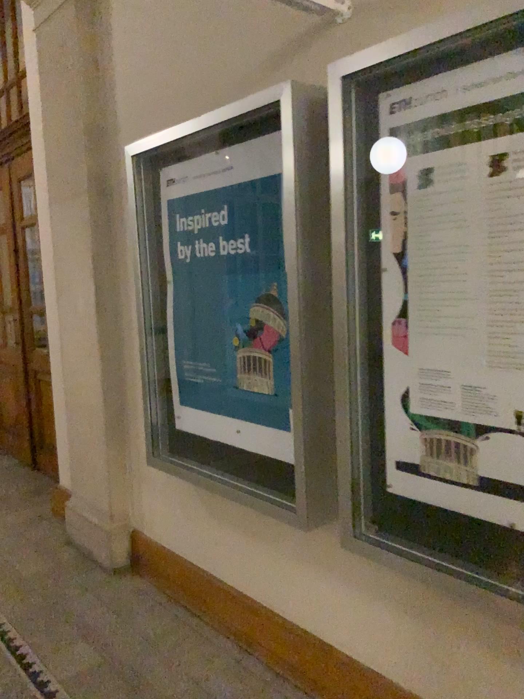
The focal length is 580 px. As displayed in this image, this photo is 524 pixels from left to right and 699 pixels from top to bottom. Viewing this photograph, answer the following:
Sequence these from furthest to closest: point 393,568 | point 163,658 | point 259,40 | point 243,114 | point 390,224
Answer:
point 163,658 > point 259,40 > point 243,114 > point 393,568 > point 390,224

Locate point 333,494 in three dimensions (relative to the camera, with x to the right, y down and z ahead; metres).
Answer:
(0.24, 0.51, 1.94)

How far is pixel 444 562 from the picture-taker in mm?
1592

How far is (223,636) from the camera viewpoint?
2.60 metres

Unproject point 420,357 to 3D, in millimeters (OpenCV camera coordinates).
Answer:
(459, 46, 1677)

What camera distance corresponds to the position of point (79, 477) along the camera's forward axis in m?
3.60

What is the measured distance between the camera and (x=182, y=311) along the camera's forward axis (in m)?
2.57

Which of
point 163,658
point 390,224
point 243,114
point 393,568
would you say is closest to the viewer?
point 390,224

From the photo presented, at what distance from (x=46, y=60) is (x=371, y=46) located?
2.30 m

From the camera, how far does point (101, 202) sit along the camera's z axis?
126 inches

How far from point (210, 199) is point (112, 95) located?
1116 millimetres

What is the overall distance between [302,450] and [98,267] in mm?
1813

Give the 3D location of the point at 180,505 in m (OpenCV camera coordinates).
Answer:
(-0.41, 0.82, 2.93)

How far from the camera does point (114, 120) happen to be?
3018mm

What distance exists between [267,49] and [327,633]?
2.17 metres

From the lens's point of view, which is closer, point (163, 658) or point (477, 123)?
point (477, 123)

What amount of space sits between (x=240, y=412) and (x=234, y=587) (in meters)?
0.85

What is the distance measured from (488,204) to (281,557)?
159 cm

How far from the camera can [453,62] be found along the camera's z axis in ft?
4.93

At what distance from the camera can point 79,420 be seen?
11.5 feet

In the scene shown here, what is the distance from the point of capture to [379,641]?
1994mm

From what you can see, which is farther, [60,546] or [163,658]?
[60,546]

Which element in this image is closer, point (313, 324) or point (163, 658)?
point (313, 324)
